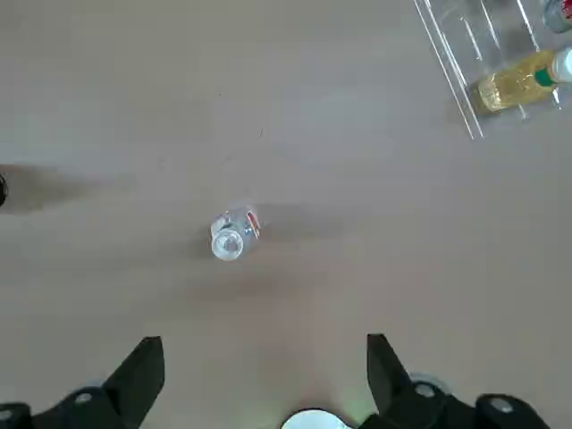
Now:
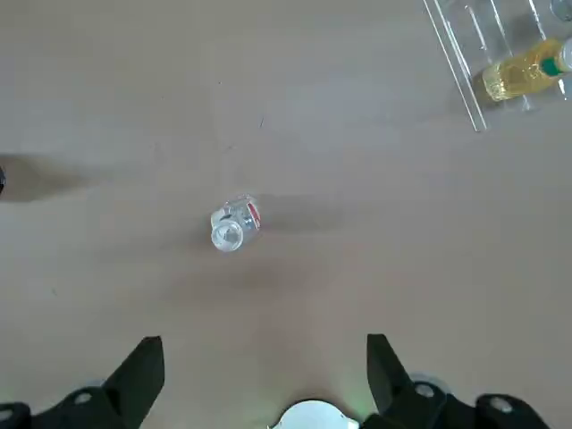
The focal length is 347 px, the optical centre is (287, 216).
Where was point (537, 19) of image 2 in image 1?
[530, 31]
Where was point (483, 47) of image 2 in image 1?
[479, 58]
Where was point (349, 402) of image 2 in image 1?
[349, 411]
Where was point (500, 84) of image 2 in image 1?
[496, 94]
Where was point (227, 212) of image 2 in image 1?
[227, 221]
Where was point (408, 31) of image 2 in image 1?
[405, 43]
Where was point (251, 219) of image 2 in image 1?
[251, 228]
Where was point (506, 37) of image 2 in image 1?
[500, 48]
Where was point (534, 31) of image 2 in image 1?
[528, 43]
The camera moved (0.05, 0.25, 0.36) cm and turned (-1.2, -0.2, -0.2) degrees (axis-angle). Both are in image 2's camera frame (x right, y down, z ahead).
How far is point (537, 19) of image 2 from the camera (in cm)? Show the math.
In image 1: (530, 31)
Lens distortion: small
Corrected for the turn = (530, 31) rotated by (1.2, 0.2, 0.2) degrees = (535, 22)
Disparity in y = 22 − 19 = 3 px, too small to triangulate
Depth by eye ≈ 57.2 cm
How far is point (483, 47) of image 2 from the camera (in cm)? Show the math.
In image 1: (479, 58)
Lens distortion: small
Corrected for the turn = (479, 58) rotated by (1.2, 0.2, 0.2) degrees = (483, 50)
Disparity in y = 50 − 47 = 3 px, too small to triangulate
Depth by eye ≈ 58.3 cm
